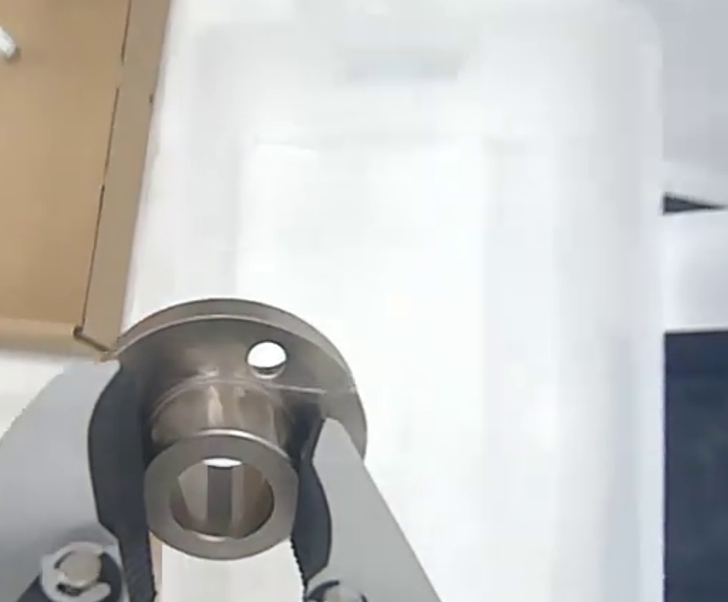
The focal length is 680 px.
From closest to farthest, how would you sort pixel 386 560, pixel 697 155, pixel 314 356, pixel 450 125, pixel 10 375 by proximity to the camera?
1. pixel 386 560
2. pixel 314 356
3. pixel 10 375
4. pixel 450 125
5. pixel 697 155

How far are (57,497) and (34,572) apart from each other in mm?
11

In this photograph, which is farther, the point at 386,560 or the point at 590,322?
the point at 590,322

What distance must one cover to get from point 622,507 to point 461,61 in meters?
0.259

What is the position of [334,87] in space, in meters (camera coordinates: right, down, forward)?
(-0.018, -0.121, 0.426)

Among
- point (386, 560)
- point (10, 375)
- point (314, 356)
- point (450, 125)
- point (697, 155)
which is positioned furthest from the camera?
point (697, 155)

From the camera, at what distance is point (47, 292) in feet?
1.253

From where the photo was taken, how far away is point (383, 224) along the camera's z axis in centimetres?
40.5

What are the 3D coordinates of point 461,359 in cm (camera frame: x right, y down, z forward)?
(5.2, 3.2, 38.7)

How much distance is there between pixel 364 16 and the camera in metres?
0.438

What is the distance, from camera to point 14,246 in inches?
15.26

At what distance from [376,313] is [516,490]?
4.71 inches

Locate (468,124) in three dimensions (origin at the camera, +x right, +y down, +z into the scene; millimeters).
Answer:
(55, -95, 422)

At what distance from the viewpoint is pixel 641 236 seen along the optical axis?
1.317 ft

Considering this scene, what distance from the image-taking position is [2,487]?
87mm

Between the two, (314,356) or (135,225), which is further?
(135,225)

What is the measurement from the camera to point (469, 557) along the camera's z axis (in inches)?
14.17

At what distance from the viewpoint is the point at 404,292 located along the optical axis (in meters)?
0.395

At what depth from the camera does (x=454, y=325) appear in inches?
15.40

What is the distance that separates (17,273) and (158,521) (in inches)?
12.61

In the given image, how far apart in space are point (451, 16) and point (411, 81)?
45 millimetres

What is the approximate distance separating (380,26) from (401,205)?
0.109 meters

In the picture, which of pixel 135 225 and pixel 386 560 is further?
pixel 135 225
